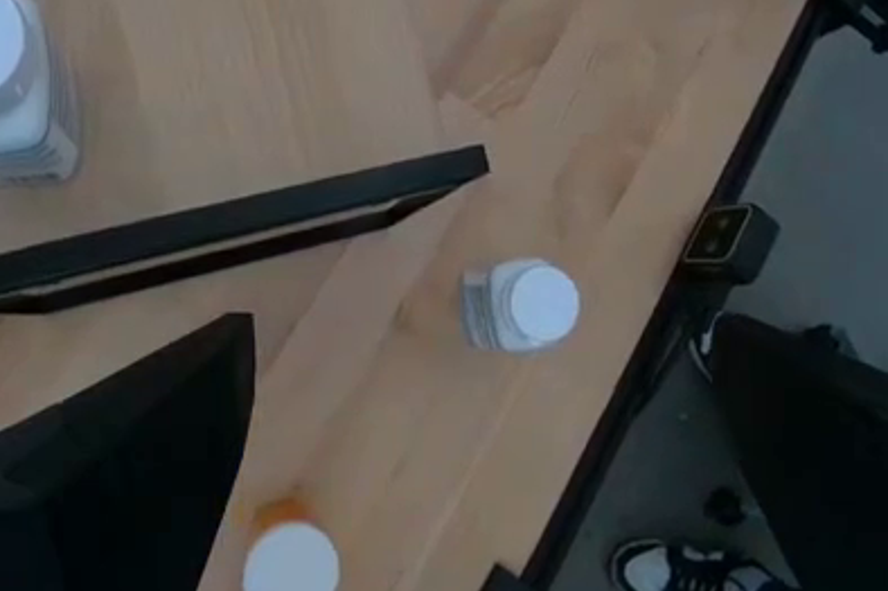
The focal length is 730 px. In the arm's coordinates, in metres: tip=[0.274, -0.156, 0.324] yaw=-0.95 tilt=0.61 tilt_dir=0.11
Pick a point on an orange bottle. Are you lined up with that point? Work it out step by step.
Orange bottle: pixel (291, 574)
Where the gripper would land if it went straight down: (262, 354)
Offset right in the image ~ 0.011 m
Offset up in the image ~ -0.104 m
Image right, in the arm's axes = (cos(yaw), sin(yaw)) = (cos(-0.95), sin(-0.95)) = (0.582, -0.813)
Image up, in the arm's axes = (-sin(yaw), cos(yaw)) = (0.813, 0.582)
Move = offset right * image right + offset up * image up = 0.011 * (0.582, -0.813) + (-0.104) * (0.813, 0.582) = (-0.078, -0.069) m
Target = tip + move = (0.274, -0.156) + (-0.078, -0.069) = (0.196, -0.225) m
Distance to move = sqrt((-0.078)**2 + (-0.069)**2) = 0.104 m
Lined up (within 0.02 m)? 0.104 >= 0.02, so no
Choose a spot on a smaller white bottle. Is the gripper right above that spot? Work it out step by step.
Smaller white bottle: pixel (519, 305)
Where the gripper would land if it went straight down: (262, 354)
Offset right in the image ~ 0.120 m
Offset up in the image ~ 0.025 m
Image right, in the arm's axes = (cos(yaw), sin(yaw)) = (cos(-0.95), sin(-0.95)) = (0.582, -0.813)
Image up, in the arm's axes = (-sin(yaw), cos(yaw)) = (0.813, 0.582)
Move = offset right * image right + offset up * image up = 0.120 * (0.582, -0.813) + 0.025 * (0.813, 0.582) = (0.090, -0.083) m
Target = tip + move = (0.274, -0.156) + (0.090, -0.083) = (0.364, -0.239) m
Distance to move = sqrt(0.090**2 + (-0.083)**2) = 0.122 m
Lined up (within 0.02 m)? 0.122 >= 0.02, so no
